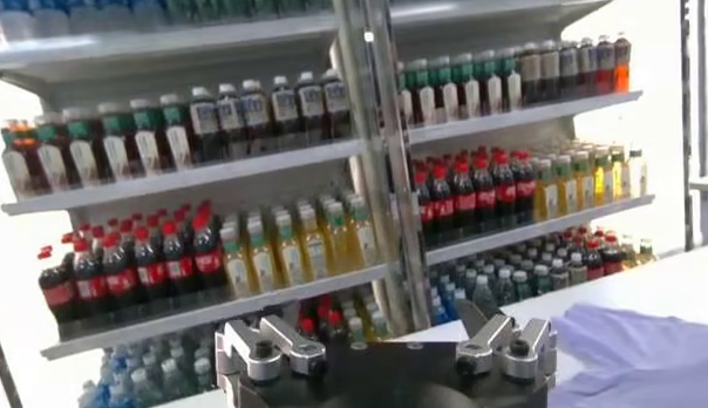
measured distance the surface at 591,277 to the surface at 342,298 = 83 cm.
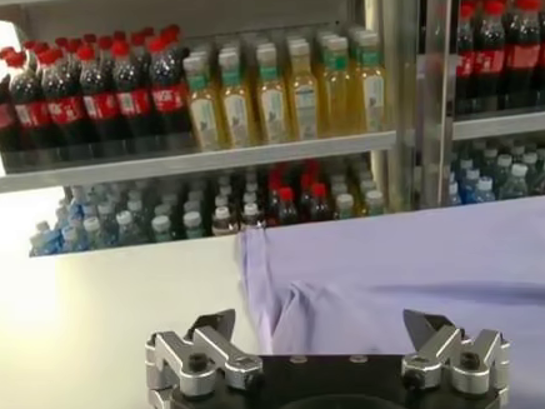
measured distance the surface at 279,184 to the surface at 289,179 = 5 cm.
